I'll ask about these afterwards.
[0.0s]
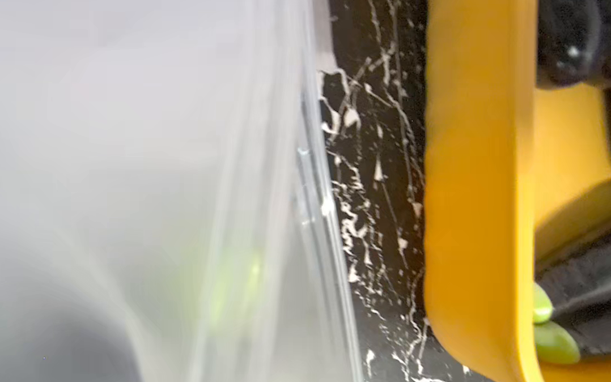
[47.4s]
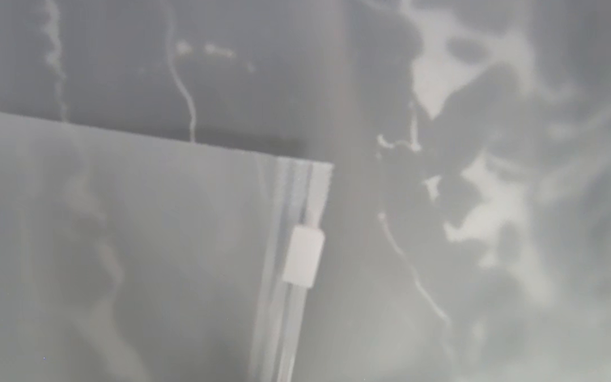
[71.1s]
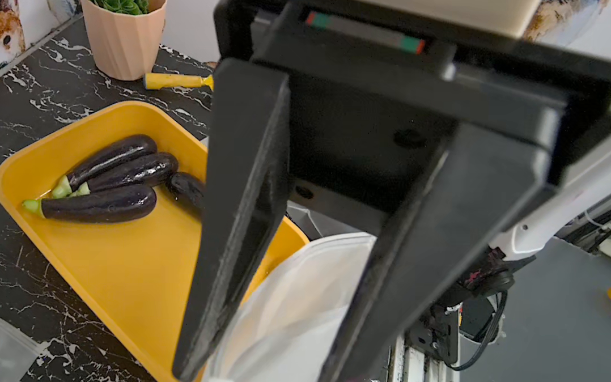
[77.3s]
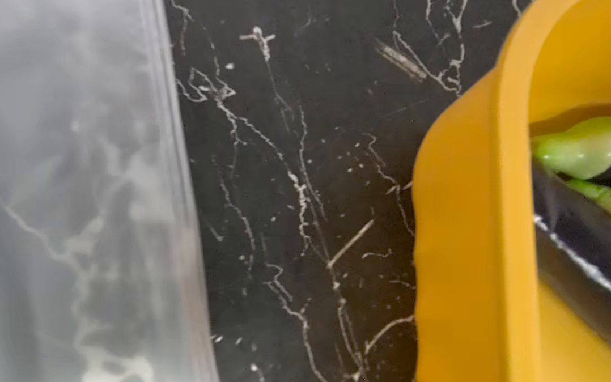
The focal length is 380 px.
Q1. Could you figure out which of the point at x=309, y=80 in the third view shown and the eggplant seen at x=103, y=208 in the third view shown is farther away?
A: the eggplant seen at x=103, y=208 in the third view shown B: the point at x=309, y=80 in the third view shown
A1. A

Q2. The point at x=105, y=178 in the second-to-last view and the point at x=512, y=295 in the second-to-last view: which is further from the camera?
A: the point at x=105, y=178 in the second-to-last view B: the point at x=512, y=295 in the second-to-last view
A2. B

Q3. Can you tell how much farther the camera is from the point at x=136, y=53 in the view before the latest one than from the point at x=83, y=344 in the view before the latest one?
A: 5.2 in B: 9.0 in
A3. B

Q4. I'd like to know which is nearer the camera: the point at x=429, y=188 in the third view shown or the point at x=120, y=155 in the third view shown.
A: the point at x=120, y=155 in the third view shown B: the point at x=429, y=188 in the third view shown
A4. B

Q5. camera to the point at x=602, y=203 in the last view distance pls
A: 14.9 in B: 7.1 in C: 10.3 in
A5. B

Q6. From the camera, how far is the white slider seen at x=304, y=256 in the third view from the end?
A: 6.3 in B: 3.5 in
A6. B

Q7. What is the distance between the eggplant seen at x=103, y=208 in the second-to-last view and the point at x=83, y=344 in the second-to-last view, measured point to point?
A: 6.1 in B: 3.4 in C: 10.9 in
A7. A

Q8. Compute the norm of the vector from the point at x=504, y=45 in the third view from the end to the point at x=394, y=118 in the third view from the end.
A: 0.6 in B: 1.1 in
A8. B

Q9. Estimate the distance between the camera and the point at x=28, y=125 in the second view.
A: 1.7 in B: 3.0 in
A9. B

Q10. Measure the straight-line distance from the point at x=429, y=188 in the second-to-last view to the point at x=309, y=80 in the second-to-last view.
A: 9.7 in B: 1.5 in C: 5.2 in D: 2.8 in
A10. B

